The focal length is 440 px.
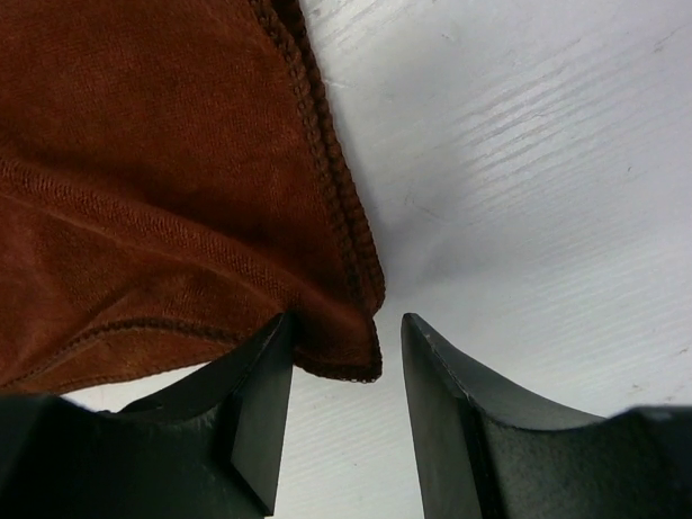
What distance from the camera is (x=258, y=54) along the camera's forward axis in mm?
131

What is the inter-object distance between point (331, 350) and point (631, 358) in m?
0.116

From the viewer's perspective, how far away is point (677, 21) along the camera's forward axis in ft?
0.387

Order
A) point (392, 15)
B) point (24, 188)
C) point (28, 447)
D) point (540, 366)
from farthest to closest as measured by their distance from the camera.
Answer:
point (540, 366) → point (24, 188) → point (392, 15) → point (28, 447)

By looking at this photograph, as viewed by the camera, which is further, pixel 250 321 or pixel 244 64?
pixel 250 321

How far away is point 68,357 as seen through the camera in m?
0.183

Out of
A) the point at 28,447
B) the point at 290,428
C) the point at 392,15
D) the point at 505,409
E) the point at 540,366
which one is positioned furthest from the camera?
the point at 290,428

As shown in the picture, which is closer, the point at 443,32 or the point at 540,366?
the point at 443,32

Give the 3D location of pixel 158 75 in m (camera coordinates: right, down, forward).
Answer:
(-0.058, -0.057, 0.138)

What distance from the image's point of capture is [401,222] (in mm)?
153

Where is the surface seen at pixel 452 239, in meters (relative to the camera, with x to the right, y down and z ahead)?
(0.037, -0.007, 0.154)

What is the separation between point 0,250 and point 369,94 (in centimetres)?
15.4

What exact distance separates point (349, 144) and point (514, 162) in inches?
2.08

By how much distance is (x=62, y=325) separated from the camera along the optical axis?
7.17 inches

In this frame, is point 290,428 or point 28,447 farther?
point 290,428

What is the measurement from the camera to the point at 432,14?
4.90 inches

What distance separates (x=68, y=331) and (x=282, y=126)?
127mm

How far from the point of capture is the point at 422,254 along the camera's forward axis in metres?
0.158

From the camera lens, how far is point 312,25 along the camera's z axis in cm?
12.9

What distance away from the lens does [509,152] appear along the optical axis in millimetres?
138

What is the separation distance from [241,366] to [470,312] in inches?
3.88

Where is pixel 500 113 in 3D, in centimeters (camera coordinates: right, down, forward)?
(4.7, -4.4, 13.4)

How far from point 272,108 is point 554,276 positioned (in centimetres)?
11.1
